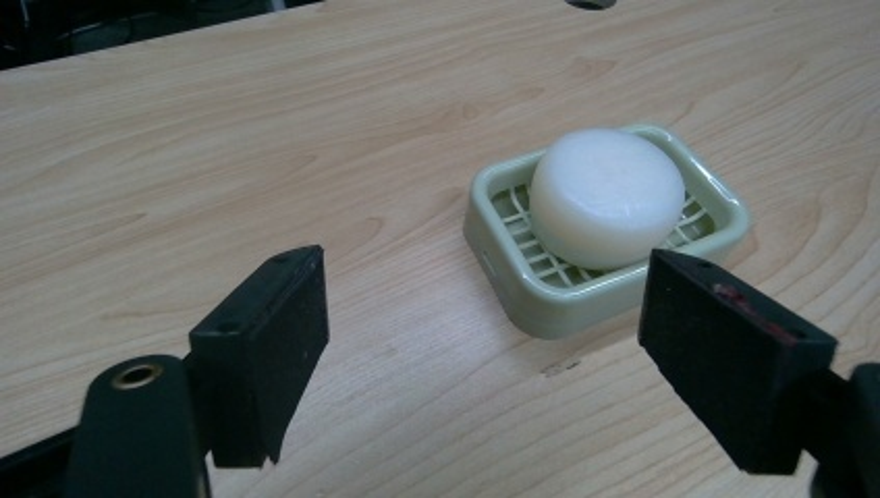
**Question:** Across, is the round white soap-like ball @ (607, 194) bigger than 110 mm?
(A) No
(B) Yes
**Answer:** A

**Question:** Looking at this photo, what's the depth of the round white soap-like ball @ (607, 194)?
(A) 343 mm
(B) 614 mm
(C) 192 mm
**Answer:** C

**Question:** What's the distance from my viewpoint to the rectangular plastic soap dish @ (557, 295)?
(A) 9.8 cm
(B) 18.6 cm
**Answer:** B

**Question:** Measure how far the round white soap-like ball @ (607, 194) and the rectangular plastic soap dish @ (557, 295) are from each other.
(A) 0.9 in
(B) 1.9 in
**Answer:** B

